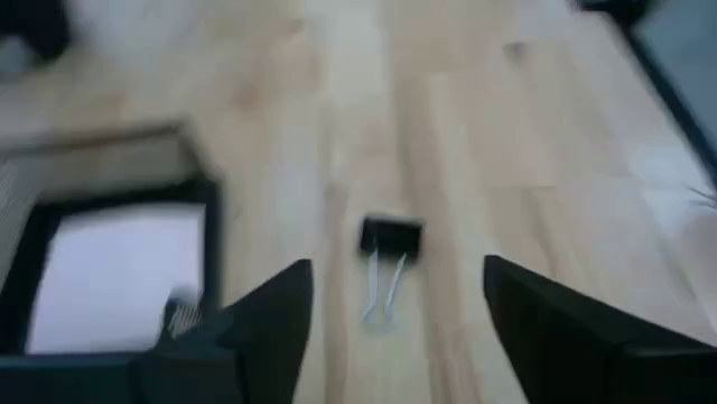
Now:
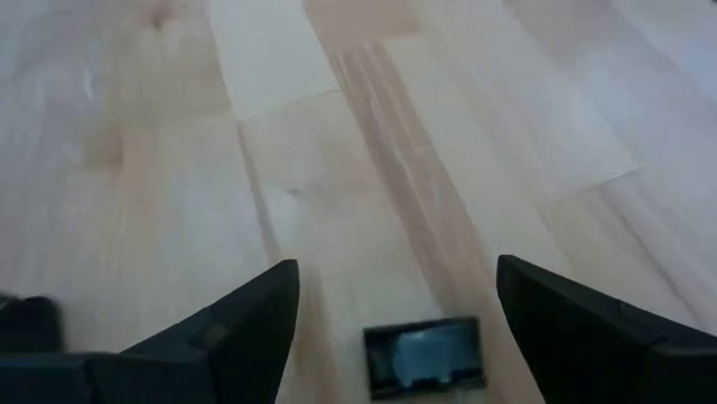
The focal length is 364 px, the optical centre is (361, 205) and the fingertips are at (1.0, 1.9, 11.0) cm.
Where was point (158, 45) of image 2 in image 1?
[289, 46]
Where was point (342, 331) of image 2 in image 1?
[352, 219]
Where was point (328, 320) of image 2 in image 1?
[347, 213]
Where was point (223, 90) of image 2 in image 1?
[321, 81]
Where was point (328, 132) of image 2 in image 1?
[376, 121]
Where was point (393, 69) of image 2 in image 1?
[428, 95]
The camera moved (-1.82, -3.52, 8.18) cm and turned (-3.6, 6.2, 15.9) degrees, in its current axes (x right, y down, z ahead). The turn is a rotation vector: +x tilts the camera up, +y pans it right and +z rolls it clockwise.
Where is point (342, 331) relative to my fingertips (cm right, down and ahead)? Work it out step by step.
Match in image 1: (352, 219)
Lens distortion: small
Corrected for the turn = (352, 219) rotated by (3.6, -6.2, -15.9) degrees = (314, 204)
Shift in y = 204 − 331 = -127 px
Pixels from centre = 204 − 205 = -1 px
Depth = (focal length × move down − pixels from centre × move ahead) / shift = (364 × (-3.52) − (-1) × 8.18) / (-127) = (-1281.28 − (-8.18)) / (-127) = -1273.1 / (-127) = 10.0 cm
Right of the camera = (x − centre x) × depth / focal length = (342 − 361) × 10.0 / 364 = -0.5 cm
Down from the camera = (y − centre y) × depth / focal length = (331 − 205) × 10.0 / 364 = 3.5 cm
From the fingertips = (right, down, depth) − fingertips = (-0.5, 3.5, 10.0) − (1.0, 1.9, 11.0) = (-1.5, 1.6, -1.0) cm
Between the fingers? maybe
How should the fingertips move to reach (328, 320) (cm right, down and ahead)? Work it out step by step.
Match in image 1: (347, 213)
Lens distortion: small
Corrected for the turn = (347, 213) rotated by (3.6, -6.2, -15.9) degrees = (307, 199)
Shift in y = 199 − 320 = -121 px
Pixels from centre = 199 − 205 = -6 px
Depth = (focal length × move down − pixels from centre × move ahead) / shift = (364 × (-3.52) − (-6) × 8.18) / (-121) = (-1281.28 − (-49.08)) / (-121) = -1232.2 / (-121) = 10.2 cm
Right of the camera = (x − centre x) × depth / focal length = (328 − 361) × 10.2 / 364 = -0.9 cm
Down from the camera = (y − centre y) × depth / focal length = (320 − 205) × 10.2 / 364 = 3.2 cm
From the fingertips = (right, down, depth) − fingertips = (-0.9, 3.2, 10.2) − (1.0, 1.9, 11.0) = (-1.9, 1.3, -0.8) cm
Between the fingers? yes
